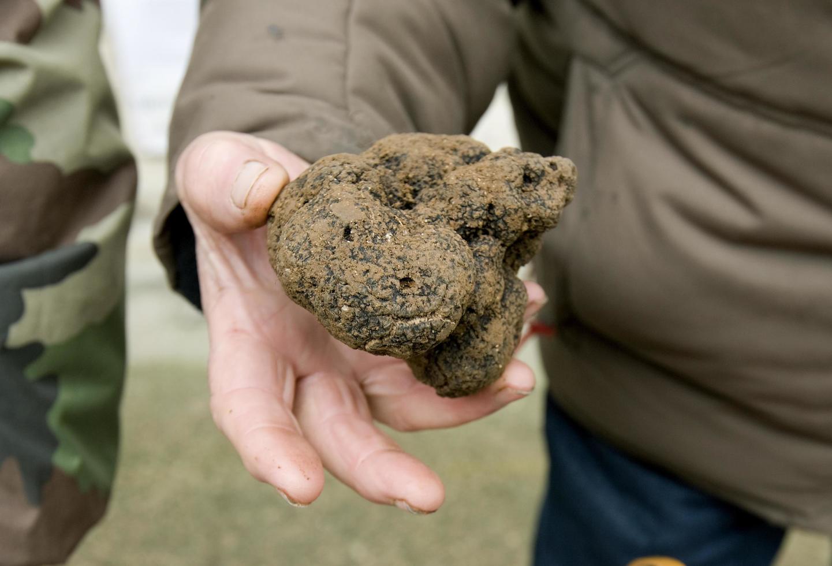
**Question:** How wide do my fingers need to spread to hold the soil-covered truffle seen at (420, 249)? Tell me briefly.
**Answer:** For the soil-covered truffle seen at (420, 249), the width is 8.3cm.

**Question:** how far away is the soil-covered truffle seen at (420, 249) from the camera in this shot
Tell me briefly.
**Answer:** The distance from the camera to the soil-covered truffle seen at (420, 249) is 28.6cm.

